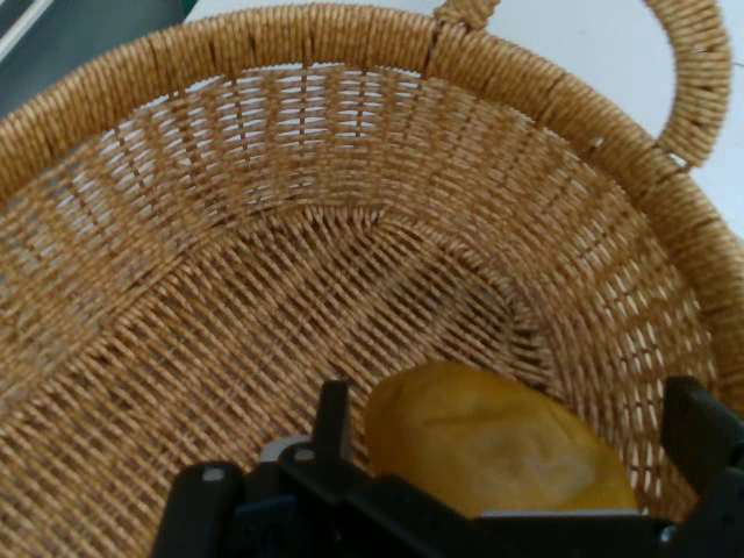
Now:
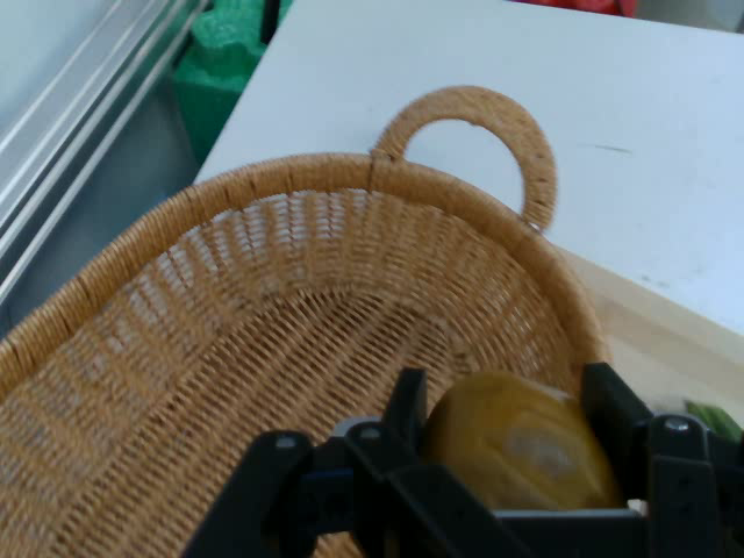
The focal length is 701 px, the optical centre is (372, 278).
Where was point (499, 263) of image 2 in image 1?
[604, 208]
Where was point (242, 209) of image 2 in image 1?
[234, 79]
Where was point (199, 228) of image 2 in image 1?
[167, 99]
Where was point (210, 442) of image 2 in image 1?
[155, 421]
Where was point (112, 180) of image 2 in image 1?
[73, 29]
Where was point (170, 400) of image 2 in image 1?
[102, 350]
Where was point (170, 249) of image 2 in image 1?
[120, 125]
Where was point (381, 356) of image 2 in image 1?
[413, 320]
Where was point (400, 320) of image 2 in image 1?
[444, 271]
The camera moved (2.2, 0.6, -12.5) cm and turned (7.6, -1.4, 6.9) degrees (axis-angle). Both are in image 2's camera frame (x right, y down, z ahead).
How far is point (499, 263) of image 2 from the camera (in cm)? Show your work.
Same point in image 1: (604, 208)
Lens distortion: small
Corrected for the turn = (604, 208) rotated by (-7.6, 1.4, -6.9) degrees = (617, 272)
Parallax in x = 617 - 499 = 118 px
Pixels from centre = 617 - 372 = 245 px
Depth = (focal length * move right - pixels from centre * move ahead) / parallax = (701 * 2.2 - 245 * (-12.5)) / 118 = (1542.2 - (-3062.5)) / 118 = 4604.7 / 118 = 39.0 cm
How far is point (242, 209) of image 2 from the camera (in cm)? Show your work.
Same point in image 1: (234, 79)
Lens distortion: small
Corrected for the turn = (234, 79) rotated by (-7.6, 1.4, -6.9) degrees = (238, 193)
Parallax in y = 193 - 209 = -16 px
Pixels from centre = 193 - 278 = -85 px
Depth = (focal length * move down - pixels from centre * move ahead) / parallax = (701 * 0.6 - (-85) * (-12.5)) / (-16) = (420.6 - 1062.5) / (-16) = -641.9 / (-16) = 40.1 cm
